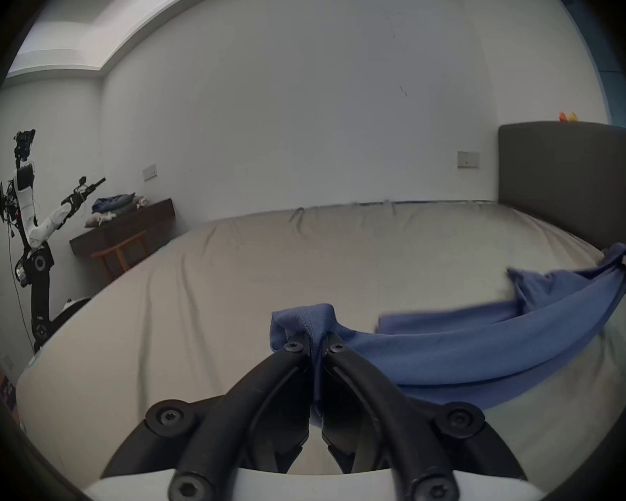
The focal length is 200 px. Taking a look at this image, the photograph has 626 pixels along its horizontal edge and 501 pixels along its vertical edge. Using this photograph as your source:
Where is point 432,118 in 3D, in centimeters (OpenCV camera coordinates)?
(66.1, -73.2, 84.1)

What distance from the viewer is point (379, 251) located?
55.4cm

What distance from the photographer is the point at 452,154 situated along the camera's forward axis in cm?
90.6

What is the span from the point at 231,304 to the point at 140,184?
157.8cm

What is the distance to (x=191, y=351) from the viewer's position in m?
0.288

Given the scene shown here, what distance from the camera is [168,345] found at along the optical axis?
299 mm

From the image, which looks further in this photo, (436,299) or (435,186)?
(435,186)

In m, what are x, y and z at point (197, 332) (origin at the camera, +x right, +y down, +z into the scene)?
(-0.224, 0.160, 0.333)

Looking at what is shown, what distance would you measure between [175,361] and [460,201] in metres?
1.426

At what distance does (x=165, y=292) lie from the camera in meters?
0.480

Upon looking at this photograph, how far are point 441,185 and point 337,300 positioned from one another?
1.039 m

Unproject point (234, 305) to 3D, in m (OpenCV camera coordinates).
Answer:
(-0.168, 0.118, 0.408)

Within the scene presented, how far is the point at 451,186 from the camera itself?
0.983 meters

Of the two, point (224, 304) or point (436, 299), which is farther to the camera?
point (224, 304)

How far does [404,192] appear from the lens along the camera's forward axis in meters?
1.043

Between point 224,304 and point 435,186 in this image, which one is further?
point 435,186

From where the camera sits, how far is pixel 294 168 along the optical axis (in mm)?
1064

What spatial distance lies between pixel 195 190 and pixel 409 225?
1.283 m

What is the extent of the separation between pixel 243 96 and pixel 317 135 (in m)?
0.505

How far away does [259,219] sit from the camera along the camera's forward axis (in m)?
1.063

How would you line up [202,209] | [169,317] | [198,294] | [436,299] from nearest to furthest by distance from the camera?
[436,299] < [169,317] < [198,294] < [202,209]

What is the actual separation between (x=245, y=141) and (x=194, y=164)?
0.396m

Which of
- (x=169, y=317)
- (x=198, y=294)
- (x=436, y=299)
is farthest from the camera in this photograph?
(x=198, y=294)
